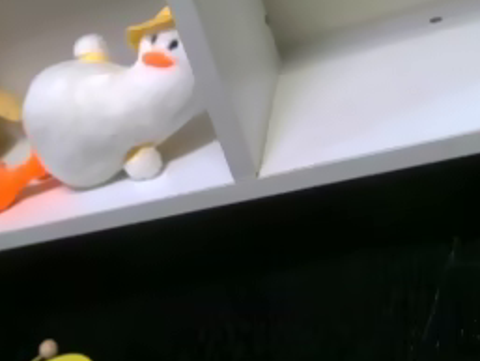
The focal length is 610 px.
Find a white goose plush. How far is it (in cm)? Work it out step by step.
Position in the image: (105, 109)
Endpoints: (59, 63), (100, 182)
Size in pixels = sqrt((100 - 59)^2 + (182 - 63)^2) = 126 px
Actual size ≈ 7.4 cm
Distance = focal length * actual size / size in pixels = 610 * 7.4 / 126 = 35.8 cm
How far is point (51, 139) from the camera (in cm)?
35.6
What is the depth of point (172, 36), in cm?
34.6
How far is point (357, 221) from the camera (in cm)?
40.4
